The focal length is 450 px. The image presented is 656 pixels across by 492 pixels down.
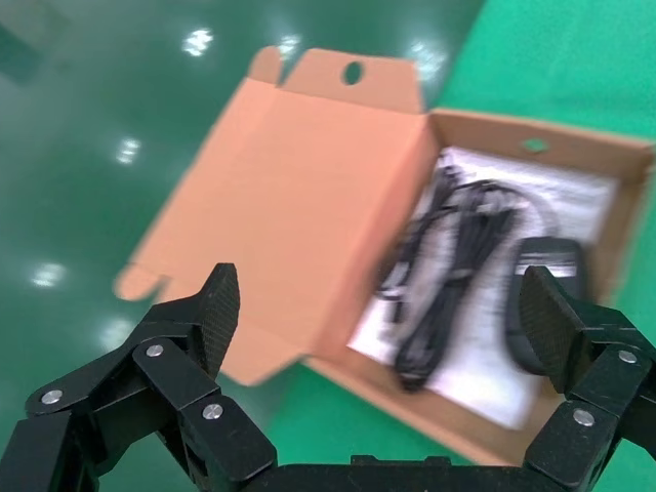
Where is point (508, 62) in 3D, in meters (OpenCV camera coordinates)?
(0.168, -0.170, 0.403)

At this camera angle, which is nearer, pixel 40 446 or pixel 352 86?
pixel 40 446

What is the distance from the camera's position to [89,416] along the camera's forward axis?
9.7 cm

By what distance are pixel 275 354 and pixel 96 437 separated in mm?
264

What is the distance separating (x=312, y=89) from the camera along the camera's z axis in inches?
17.80

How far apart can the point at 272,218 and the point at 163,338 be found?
30.3cm

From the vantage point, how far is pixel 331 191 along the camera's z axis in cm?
39.3

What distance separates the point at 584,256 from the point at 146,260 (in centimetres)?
39.7

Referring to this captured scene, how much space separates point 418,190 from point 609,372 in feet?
1.013

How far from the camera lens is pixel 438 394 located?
327 millimetres

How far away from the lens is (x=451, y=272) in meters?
0.352

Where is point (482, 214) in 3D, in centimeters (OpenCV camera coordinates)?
(12.7, -2.6, 35.9)

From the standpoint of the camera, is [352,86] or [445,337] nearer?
[445,337]

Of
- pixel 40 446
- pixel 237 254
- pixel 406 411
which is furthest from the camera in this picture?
pixel 237 254

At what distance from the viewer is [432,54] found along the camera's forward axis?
1.469 feet

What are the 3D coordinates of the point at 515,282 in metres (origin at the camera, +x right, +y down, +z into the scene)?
(0.135, 0.026, 0.313)

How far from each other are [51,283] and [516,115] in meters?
0.595

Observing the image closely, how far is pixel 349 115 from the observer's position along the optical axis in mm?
416

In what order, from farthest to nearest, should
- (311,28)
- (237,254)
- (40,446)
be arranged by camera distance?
(311,28) > (237,254) > (40,446)

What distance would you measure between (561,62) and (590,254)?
18.2 centimetres

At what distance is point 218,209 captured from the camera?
1.462ft

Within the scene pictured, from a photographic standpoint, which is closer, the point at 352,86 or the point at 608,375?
the point at 608,375

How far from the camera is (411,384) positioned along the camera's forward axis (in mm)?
336
